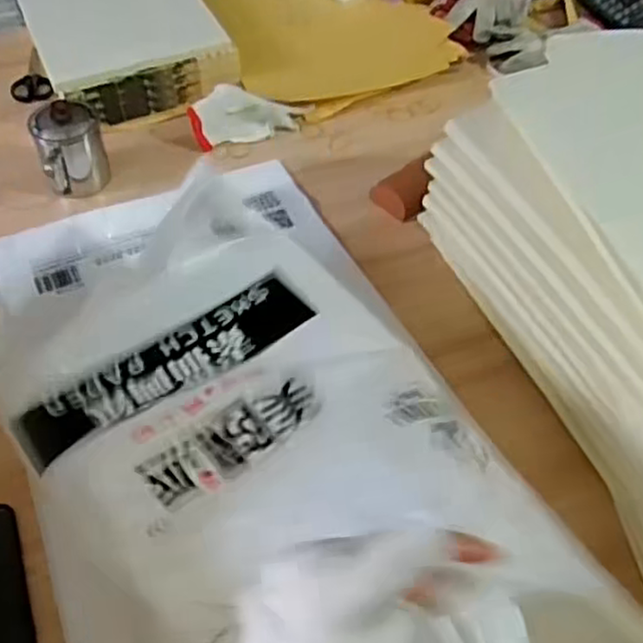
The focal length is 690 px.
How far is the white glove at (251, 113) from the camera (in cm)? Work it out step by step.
Edge pixels: (192, 134), (301, 114)
Physical size ≈ 15.7 cm
Size in the image = √((301 − 192)² + (134 − 114)²) = 111 px
Distance from the camera = focal length × physical size / size in the image = 690 × 15.7 / 111 = 97.6 cm
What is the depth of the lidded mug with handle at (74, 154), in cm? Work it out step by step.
Edge pixels: (54, 99), (88, 196)
Physical size ≈ 13.2 cm
Size in the image = √((88 − 54)² + (196 − 99)²) = 103 px
Distance from the camera = focal length × physical size / size in the image = 690 × 13.2 / 103 = 88.4 cm
